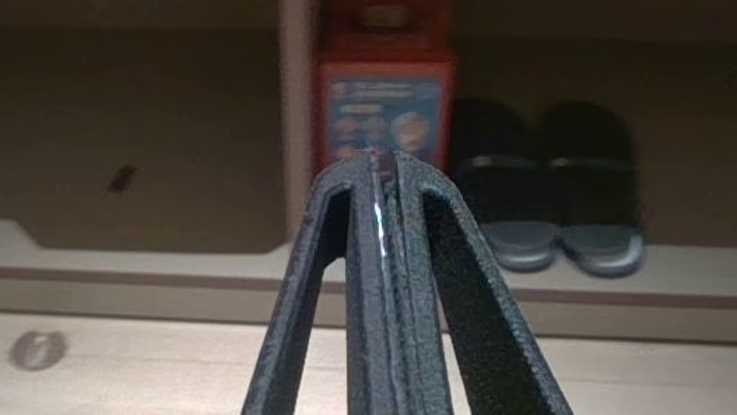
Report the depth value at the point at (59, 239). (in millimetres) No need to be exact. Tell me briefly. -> In camera coordinates, the point at (59, 239) has a depth of 979 mm.
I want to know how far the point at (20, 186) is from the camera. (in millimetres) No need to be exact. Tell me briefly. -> Seen from the camera, the point at (20, 186) lies at a depth of 1039 mm.
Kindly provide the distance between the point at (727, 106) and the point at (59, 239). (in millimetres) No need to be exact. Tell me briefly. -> The distance separating the point at (727, 106) and the point at (59, 239) is roughly 840 mm.
